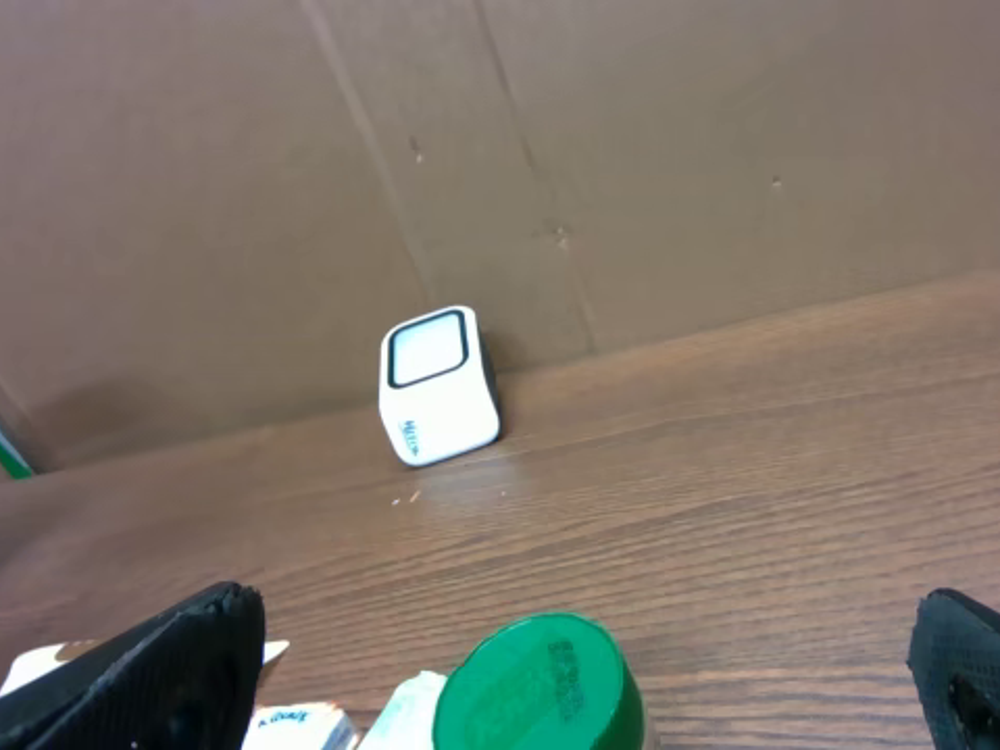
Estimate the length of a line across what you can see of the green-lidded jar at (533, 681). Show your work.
True span: about 6.5 cm
Edge pixels: (448, 681), (634, 681)
Span in pixels = 634 - 448 = 186 px
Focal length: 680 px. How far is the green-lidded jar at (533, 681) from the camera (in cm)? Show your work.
Depth = focal length * true span / span in pixels = 680 * 6.5 / 186 = 23.8 cm
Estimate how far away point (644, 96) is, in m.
0.55
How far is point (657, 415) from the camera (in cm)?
52.2
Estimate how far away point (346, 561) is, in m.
0.47
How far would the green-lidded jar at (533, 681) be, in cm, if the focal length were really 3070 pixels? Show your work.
Depth = focal length * true span / span in pixels = 3070 * 6.5 / 186 = 107.3 cm
